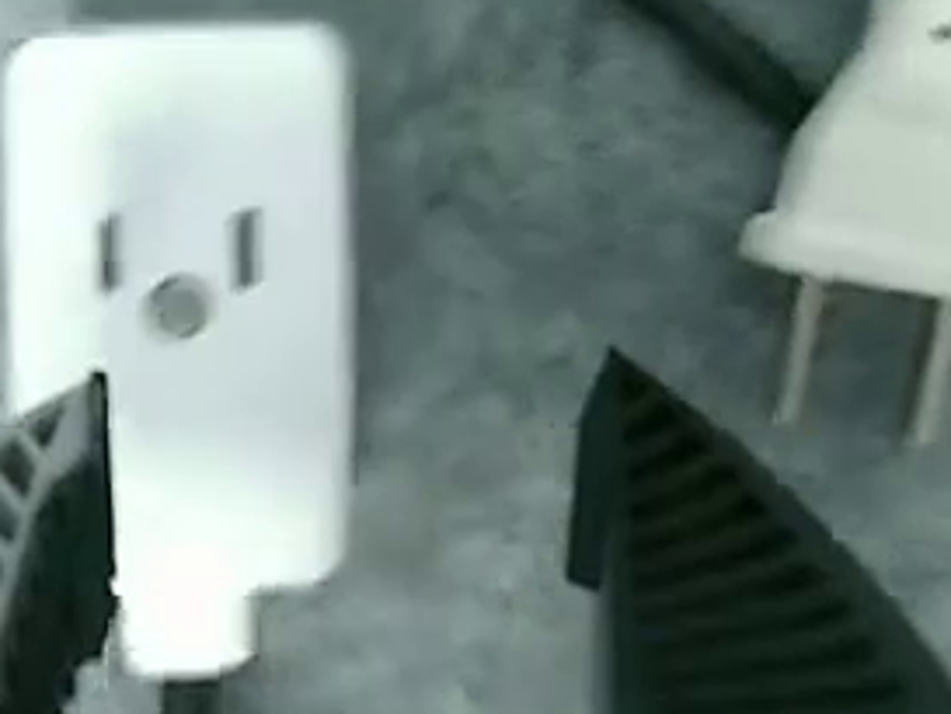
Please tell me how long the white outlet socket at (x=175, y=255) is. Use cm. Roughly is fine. about 6 centimetres
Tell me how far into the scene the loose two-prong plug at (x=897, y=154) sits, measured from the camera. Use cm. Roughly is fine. about 13 centimetres
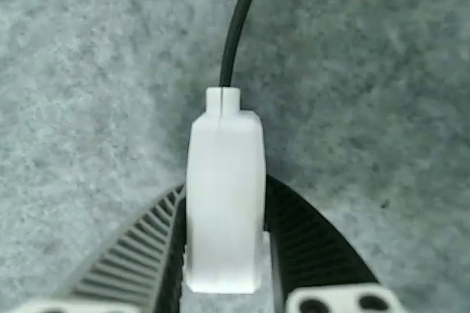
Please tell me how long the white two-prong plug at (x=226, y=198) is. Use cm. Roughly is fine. about 6 centimetres
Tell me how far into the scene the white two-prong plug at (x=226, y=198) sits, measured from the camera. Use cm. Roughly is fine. about 10 centimetres
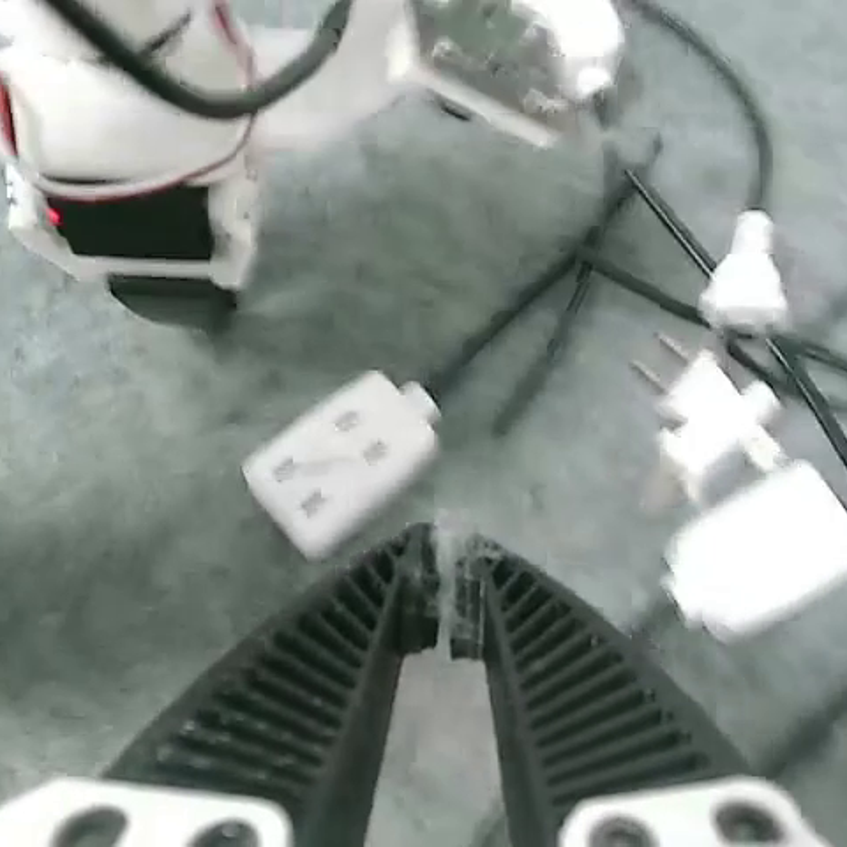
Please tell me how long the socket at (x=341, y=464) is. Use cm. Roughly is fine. about 6 centimetres
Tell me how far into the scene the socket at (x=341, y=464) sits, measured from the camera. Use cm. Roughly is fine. about 24 centimetres
